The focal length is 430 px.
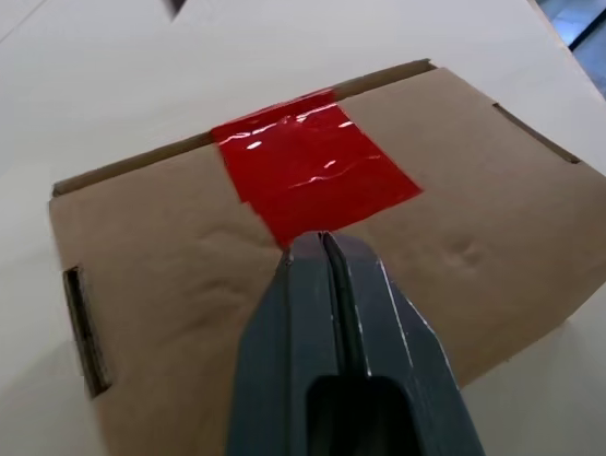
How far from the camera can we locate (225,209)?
119 mm

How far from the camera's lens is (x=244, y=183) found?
4.97 inches

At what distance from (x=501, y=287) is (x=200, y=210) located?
8.0 centimetres

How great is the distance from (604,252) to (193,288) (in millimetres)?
103

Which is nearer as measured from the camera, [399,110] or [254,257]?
[254,257]

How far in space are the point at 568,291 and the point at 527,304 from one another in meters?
0.012

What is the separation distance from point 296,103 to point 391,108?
33mm

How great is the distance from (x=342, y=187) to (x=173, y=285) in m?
0.054

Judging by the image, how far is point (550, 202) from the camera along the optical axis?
12.1cm

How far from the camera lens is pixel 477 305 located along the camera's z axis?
0.103 m

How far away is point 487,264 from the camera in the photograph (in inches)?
4.31

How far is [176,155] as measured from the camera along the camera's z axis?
0.137m

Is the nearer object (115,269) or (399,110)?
(115,269)

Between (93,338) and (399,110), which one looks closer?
(93,338)

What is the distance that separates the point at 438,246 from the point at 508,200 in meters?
0.028

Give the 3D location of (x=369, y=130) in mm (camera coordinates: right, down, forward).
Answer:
(22, -32, 143)

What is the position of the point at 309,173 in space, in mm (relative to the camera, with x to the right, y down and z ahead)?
(2, -16, 129)

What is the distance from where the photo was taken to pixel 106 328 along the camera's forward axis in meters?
0.097

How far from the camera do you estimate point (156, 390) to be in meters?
0.087

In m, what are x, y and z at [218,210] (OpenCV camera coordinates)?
(-0.023, -0.005, 0.119)

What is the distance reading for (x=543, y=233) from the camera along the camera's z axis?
115 millimetres
